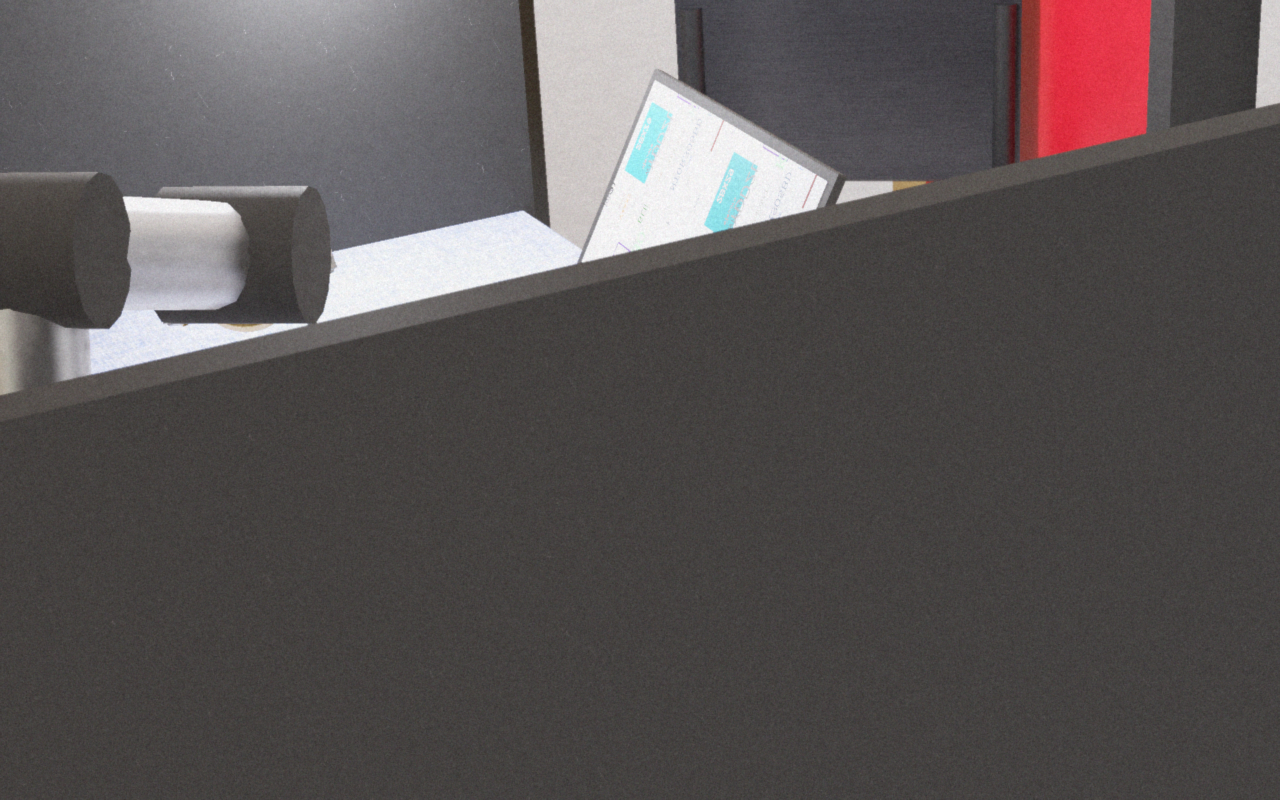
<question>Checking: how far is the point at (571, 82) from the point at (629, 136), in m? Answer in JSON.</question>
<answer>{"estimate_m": 3.60}</answer>
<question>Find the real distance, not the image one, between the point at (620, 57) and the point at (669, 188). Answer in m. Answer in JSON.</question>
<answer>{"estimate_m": 3.87}</answer>
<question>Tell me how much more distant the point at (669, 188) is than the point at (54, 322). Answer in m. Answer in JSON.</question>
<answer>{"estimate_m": 0.58}</answer>
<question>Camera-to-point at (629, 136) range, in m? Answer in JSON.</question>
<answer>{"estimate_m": 1.92}</answer>
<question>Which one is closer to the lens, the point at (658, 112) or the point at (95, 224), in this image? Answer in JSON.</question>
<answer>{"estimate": "point at (95, 224)"}</answer>
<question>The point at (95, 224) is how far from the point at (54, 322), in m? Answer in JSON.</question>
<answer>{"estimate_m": 0.06}</answer>
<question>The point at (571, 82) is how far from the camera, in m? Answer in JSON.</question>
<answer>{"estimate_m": 5.48}</answer>
